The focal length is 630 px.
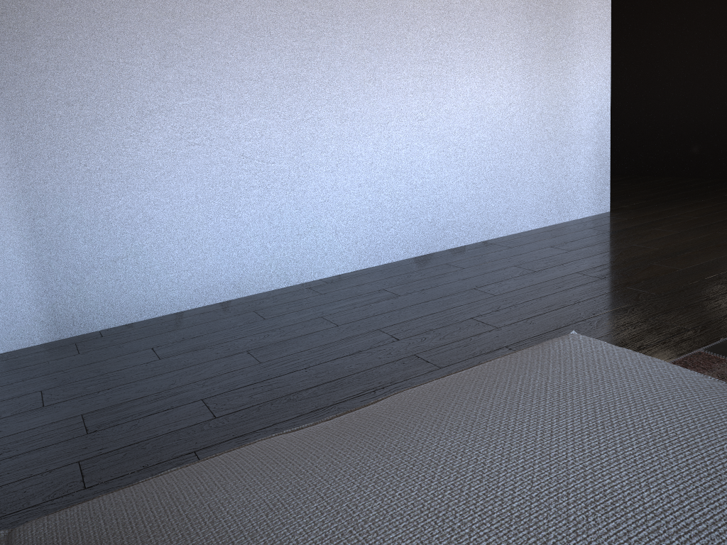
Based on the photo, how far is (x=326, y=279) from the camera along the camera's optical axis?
3166 mm

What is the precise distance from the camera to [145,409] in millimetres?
1903

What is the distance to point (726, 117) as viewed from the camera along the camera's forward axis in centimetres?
488

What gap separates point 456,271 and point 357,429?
226 centimetres

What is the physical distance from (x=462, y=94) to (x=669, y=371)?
2.67 m

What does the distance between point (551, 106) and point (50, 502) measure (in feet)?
10.9

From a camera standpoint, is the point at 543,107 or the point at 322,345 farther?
the point at 543,107

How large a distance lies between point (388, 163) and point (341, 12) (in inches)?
30.0

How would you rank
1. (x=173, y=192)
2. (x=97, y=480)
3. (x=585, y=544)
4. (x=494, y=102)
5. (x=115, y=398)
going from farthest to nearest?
(x=494, y=102)
(x=173, y=192)
(x=115, y=398)
(x=97, y=480)
(x=585, y=544)

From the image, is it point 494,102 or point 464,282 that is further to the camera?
point 494,102

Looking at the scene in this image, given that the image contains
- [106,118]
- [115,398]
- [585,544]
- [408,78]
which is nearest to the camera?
[585,544]

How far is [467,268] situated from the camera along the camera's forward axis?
10.2 feet

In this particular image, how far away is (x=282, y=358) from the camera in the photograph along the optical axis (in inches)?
86.4

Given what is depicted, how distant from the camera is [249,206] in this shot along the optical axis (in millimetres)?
2942

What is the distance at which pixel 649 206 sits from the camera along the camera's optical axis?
13.9 ft

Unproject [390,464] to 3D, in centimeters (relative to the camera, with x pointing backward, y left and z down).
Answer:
(-76, -3, 23)

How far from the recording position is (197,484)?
0.81m

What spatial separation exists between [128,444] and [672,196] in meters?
4.12

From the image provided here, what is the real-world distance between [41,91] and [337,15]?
136 centimetres

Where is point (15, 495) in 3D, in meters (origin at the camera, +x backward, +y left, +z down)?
(-1.51, 0.83, 0.52)

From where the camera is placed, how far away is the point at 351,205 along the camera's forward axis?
126 inches

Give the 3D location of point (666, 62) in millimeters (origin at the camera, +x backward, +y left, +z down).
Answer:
(-5211, -2506, -1770)

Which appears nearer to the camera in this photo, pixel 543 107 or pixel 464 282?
pixel 464 282
